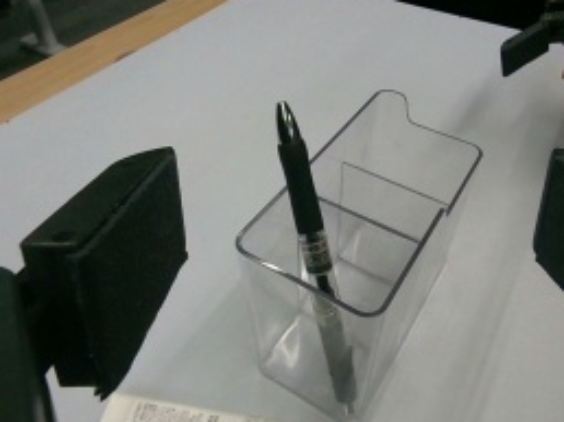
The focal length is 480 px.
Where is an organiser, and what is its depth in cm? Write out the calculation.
Position in the image: (368, 184)
Edge pixels: (271, 378), (413, 121)
Span in pixels = √((413 - 271)² + (378 - 121)²) = 294 px
Physical span ≈ 15.1 cm
Distance from the camera = focal length · physical span / span in pixels = 480 · 15.1 / 294 = 24.7 cm
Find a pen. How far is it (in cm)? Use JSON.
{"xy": [291, 147], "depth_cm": 18.7}
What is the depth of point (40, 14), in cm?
161.2
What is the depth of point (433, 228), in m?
0.185
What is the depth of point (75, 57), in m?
0.503
